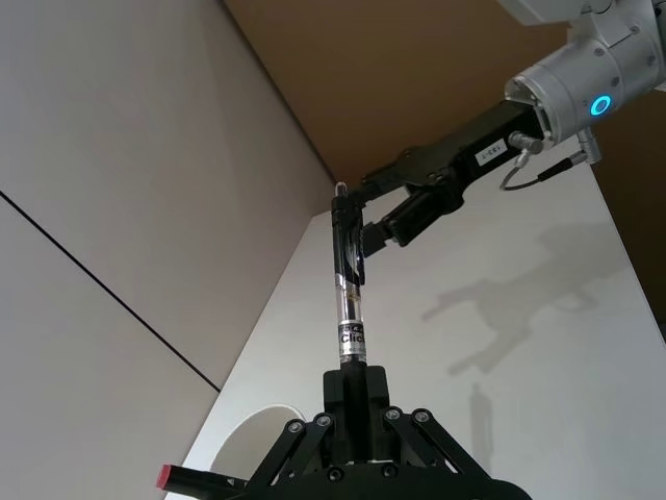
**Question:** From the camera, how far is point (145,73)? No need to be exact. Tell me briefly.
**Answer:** Roughly 23 in from the viewpoint.

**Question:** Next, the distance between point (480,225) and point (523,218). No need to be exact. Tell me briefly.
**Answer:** ~2 in

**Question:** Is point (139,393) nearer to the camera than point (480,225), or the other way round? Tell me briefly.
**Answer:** The closer one is point (139,393).

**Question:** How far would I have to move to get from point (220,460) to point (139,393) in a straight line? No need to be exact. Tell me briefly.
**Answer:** About 9 in, straight-line.

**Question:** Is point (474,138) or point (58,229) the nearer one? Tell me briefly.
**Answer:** Pretty sure it's point (474,138).

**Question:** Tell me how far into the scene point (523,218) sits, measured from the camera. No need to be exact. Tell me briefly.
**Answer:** Its depth is about 21 in.

